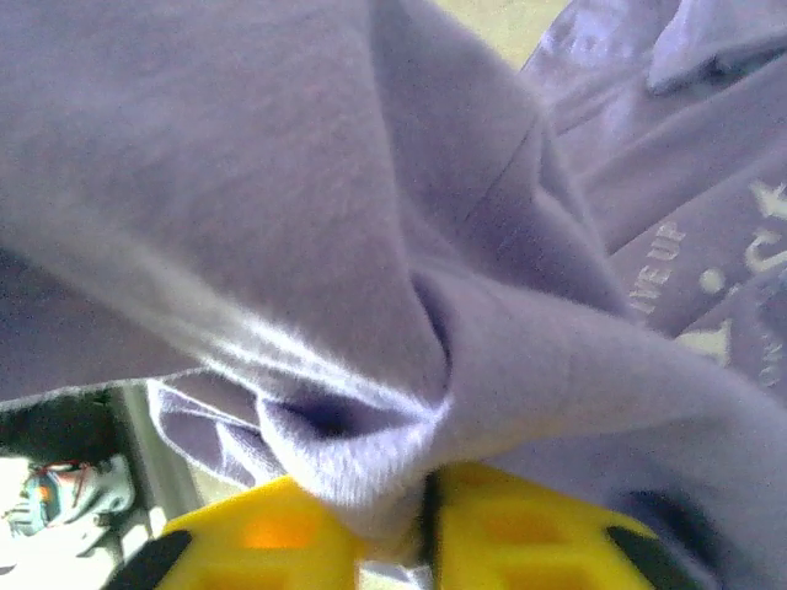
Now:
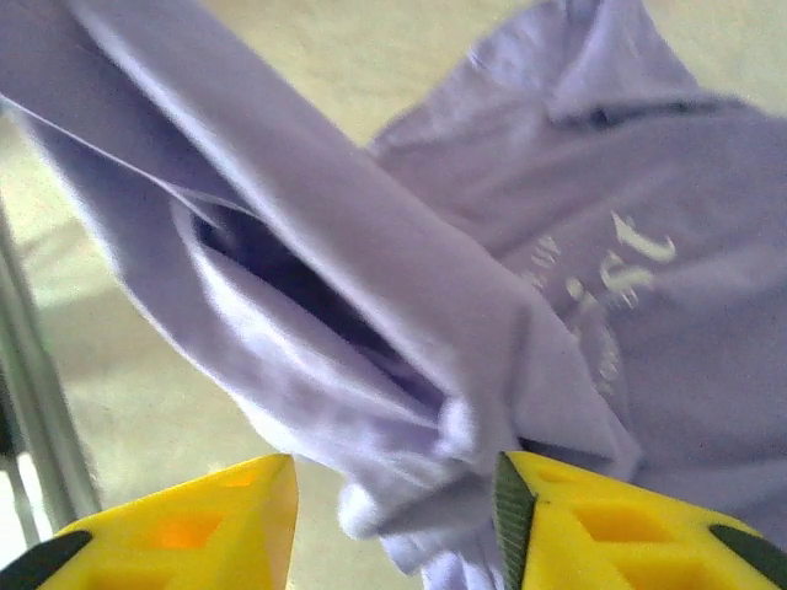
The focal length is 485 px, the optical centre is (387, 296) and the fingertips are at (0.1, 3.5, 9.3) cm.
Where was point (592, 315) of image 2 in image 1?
[739, 308]
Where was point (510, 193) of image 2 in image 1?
[614, 184]
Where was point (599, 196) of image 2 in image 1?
[729, 165]
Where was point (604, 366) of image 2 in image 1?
[761, 369]
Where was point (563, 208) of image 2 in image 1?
[683, 189]
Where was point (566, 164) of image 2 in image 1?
[678, 135]
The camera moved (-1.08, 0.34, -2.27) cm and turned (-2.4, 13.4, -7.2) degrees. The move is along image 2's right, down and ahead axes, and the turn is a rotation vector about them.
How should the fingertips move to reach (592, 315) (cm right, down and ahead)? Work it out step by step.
In image 1: (739, 308)
Lens distortion: small
Without the rotation = (739, 308) rotated by (2.4, -13.4, 7.2) degrees = (586, 319)
Parallax in x = 586 - 592 = -6 px, too small to triangulate
Estimated depth: about 25.9 cm
Right of the camera = (x - centre x) * depth / focal length = (592 - 387) * 25.9 / 485 = 10.9 cm
Down from the camera = (y - centre y) * depth / focal length = (315 - 296) * 25.9 / 485 = 1.0 cm
Offset = (right, down, depth) - fingertips = (10.9, 1.0, 25.9) - (0.1, 3.5, 9.3) = (10.8, -2.5, 16.6) cm
Between the fingers? no
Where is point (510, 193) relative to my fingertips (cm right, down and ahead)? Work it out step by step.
In image 1: (614, 184)
Lens distortion: small
Without the rotation = (614, 184) rotated by (2.4, -13.4, 7.2) degrees = (501, 193)
Parallax in x = 501 - 510 = -9 px, too small to triangulate
Estimated depth: about 31.0 cm
Right of the camera = (x - centre x) * depth / focal length = (510 - 387) * 31.0 / 485 = 7.9 cm
Down from the camera = (y - centre y) * depth / focal length = (193 - 296) * 31.0 / 485 = -6.6 cm
Offset = (right, down, depth) - fingertips = (7.9, -6.6, 31.0) - (0.1, 3.5, 9.3) = (7.8, -10.1, 21.7) cm
Between the fingers? no
